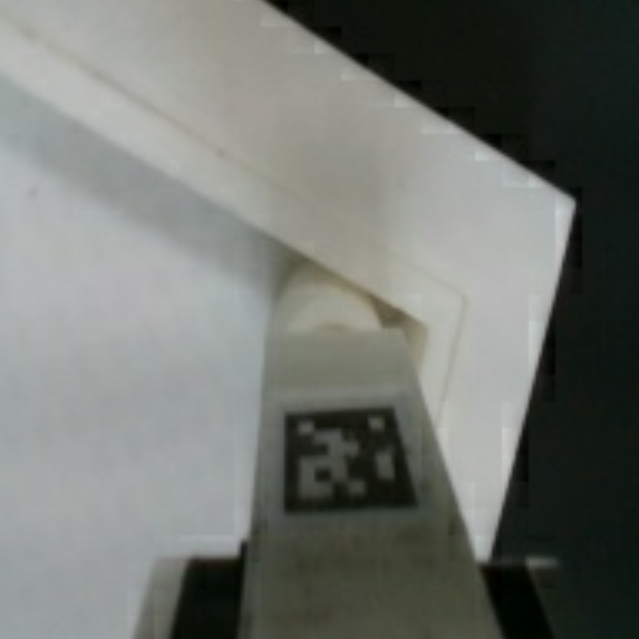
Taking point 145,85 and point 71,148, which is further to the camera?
point 71,148

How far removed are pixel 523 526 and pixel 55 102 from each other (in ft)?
0.487

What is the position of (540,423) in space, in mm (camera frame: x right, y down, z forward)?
(68, 18, 164)

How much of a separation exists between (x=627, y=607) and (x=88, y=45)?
0.186m

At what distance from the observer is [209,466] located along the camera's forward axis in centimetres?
15.7

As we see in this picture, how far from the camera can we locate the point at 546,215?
0.410 feet

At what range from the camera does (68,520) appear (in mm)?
157

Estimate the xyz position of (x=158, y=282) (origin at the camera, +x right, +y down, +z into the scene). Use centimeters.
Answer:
(-4.5, -0.6, 14.7)

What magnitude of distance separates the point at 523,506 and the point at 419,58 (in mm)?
86

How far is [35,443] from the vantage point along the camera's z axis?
15.3cm

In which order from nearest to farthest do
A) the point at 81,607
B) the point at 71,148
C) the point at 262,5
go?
the point at 262,5, the point at 71,148, the point at 81,607

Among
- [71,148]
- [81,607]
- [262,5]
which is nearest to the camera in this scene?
[262,5]

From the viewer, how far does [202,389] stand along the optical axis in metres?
0.153

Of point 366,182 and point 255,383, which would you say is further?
point 255,383

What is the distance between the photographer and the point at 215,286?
148 mm

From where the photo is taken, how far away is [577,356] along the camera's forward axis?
161 mm

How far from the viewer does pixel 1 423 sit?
0.152 metres

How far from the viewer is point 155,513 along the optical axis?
0.519 feet

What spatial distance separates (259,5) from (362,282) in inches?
1.65

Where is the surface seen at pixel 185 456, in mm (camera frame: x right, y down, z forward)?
(-39, 23, 156)

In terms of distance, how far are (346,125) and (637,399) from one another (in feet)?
0.362

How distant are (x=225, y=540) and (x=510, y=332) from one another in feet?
0.292
